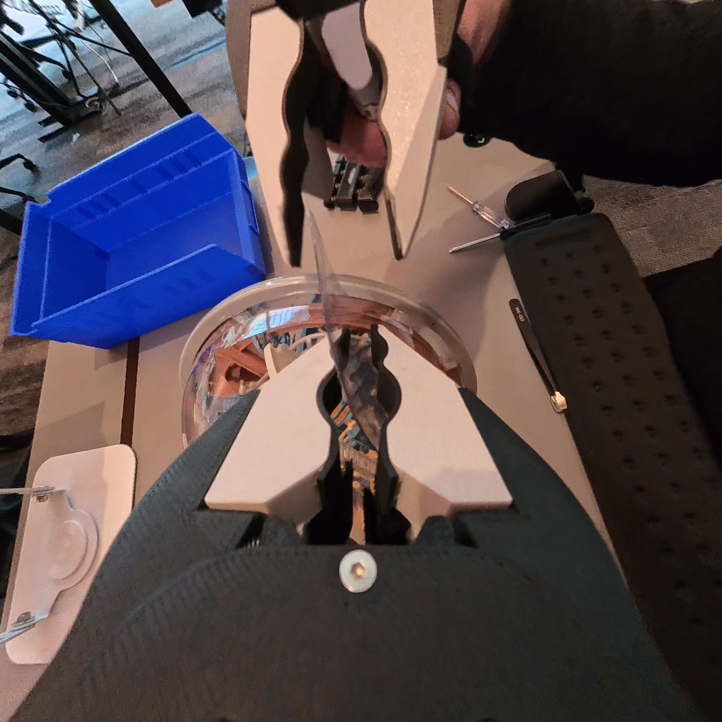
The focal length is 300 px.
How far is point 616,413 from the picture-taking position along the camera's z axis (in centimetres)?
25.5

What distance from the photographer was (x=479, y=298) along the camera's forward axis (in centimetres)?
33.1

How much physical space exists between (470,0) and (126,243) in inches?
22.09

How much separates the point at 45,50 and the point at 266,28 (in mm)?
4005

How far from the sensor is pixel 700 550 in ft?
0.719

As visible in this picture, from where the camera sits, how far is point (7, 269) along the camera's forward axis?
1896 mm

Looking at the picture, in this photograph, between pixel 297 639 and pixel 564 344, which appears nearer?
pixel 297 639

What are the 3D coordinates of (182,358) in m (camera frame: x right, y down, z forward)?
(-0.107, -0.001, 0.182)

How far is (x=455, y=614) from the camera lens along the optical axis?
0.044 metres

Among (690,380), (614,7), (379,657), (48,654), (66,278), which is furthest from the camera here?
(66,278)

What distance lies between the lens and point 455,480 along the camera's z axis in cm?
6.8

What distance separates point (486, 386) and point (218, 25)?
121.38 inches

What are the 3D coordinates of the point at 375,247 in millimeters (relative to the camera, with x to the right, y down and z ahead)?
(19, -143, 381)

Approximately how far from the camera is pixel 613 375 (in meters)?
0.263

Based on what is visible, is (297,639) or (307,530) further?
(307,530)

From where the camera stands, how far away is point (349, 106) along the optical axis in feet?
0.511

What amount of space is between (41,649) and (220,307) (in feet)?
1.595
